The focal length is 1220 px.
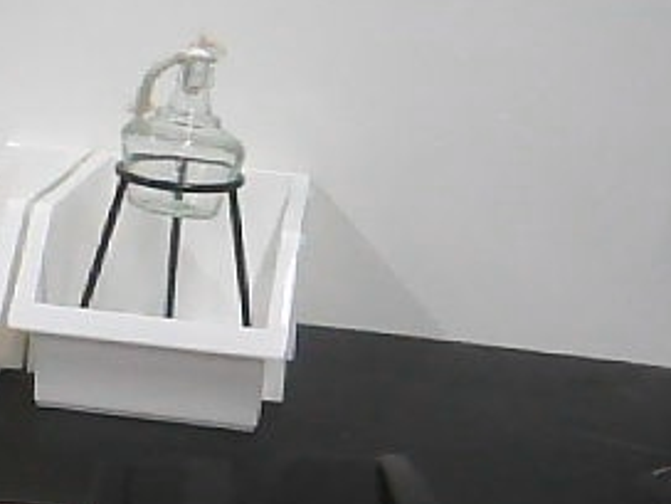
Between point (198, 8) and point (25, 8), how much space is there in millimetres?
123

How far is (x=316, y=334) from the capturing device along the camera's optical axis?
88.2 centimetres

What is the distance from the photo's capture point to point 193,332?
0.665 metres

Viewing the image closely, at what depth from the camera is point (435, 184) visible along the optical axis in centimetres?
88.3

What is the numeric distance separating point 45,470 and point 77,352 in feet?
0.267

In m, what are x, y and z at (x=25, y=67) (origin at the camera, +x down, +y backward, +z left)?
(-0.132, -0.863, 0.222)

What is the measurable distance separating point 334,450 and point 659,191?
1.111 feet

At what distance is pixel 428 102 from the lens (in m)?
0.868

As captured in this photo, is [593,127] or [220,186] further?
[593,127]

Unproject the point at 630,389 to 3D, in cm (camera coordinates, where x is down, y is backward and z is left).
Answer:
(9.3, -85.1, -20.0)

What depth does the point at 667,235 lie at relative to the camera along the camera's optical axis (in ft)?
2.923

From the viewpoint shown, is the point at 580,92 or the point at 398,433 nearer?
the point at 398,433

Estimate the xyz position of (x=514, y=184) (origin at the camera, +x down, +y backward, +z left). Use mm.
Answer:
(-49, -883, -128)

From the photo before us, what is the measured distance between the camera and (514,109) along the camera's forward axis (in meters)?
0.870

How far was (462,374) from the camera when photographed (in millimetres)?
839

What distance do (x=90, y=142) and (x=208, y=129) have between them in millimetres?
168

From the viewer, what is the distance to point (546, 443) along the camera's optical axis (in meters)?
0.737

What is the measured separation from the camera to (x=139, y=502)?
10.2 cm

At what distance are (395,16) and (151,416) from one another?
0.337 metres

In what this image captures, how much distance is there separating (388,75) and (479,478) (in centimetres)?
31.3

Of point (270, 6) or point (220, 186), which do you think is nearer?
point (220, 186)
